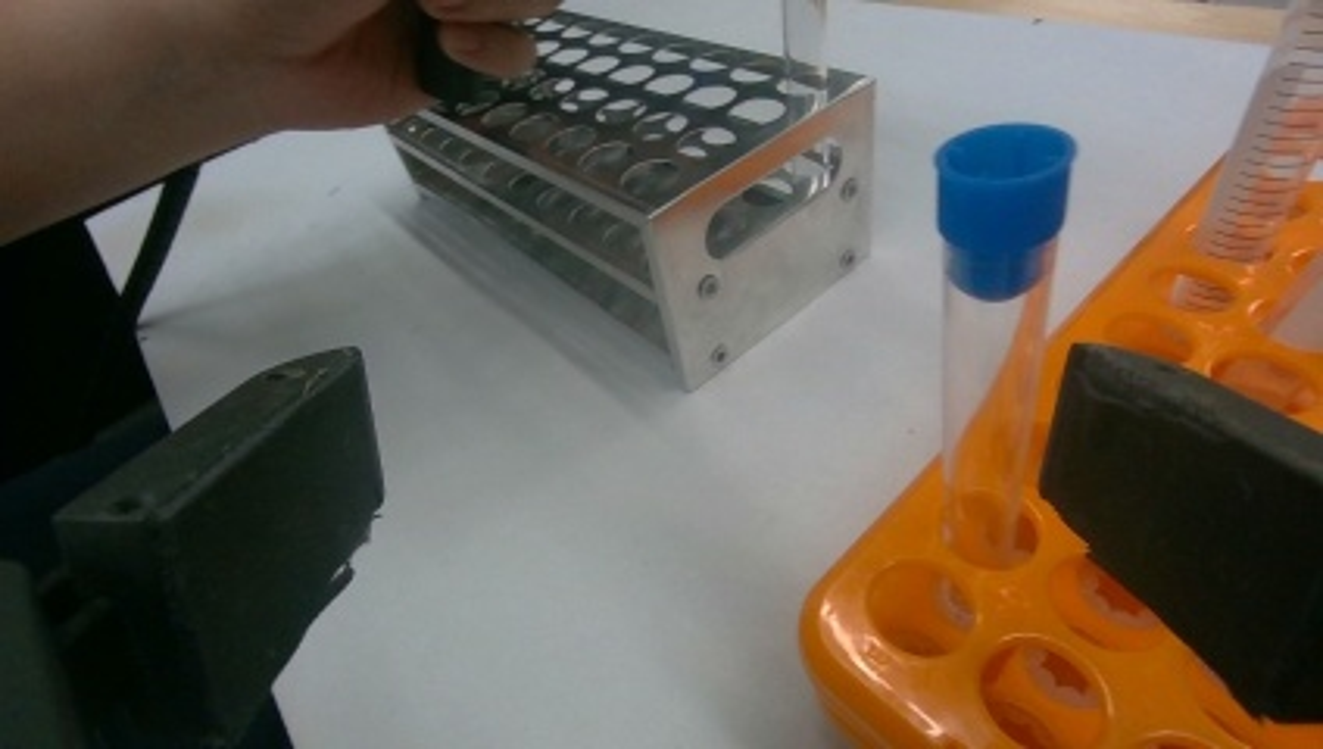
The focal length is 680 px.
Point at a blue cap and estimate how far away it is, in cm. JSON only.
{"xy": [1012, 226], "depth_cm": 8.5}
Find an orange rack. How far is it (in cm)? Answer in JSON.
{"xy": [965, 656], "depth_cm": 11.7}
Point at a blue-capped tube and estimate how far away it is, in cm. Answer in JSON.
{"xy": [993, 372], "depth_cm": 10.5}
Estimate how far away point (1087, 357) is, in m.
0.078
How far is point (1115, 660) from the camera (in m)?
0.113
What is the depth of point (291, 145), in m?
0.492
